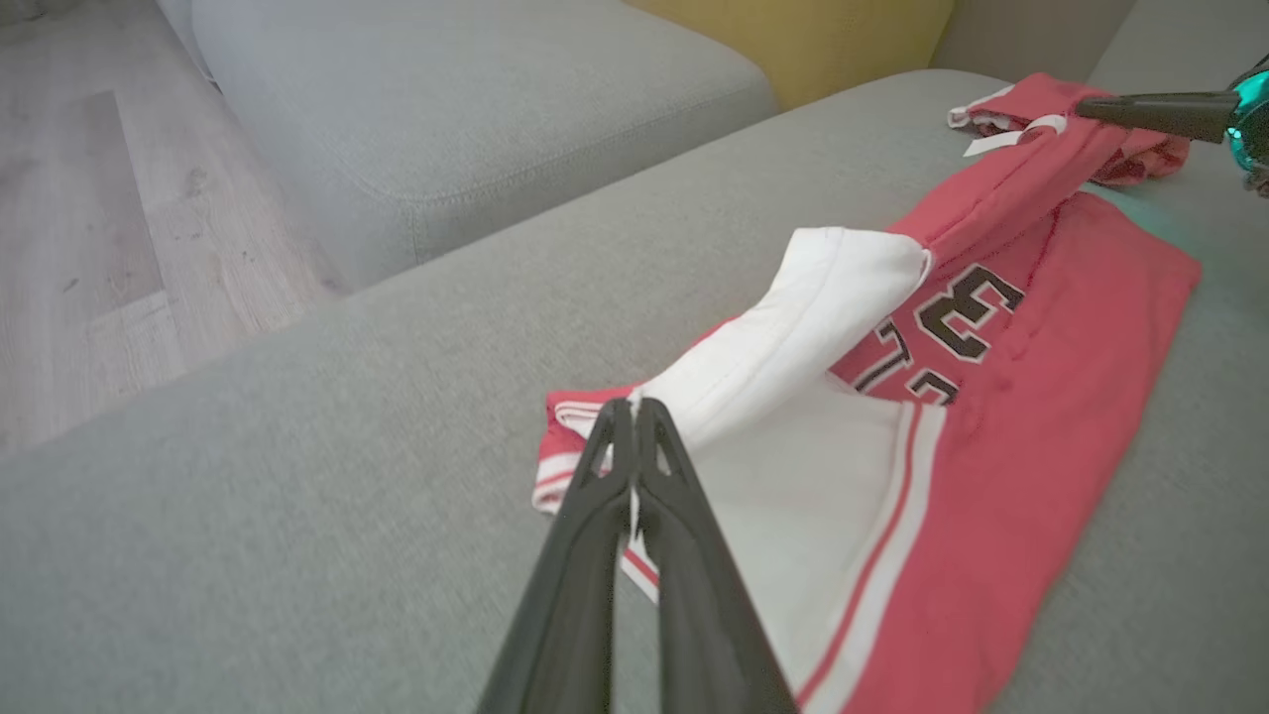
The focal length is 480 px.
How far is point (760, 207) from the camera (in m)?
0.338
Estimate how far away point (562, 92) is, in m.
0.513
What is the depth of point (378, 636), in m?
0.170
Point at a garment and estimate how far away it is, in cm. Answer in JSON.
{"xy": [905, 408], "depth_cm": 22.5}
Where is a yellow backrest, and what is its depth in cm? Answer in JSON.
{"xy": [826, 46], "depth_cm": 61.9}
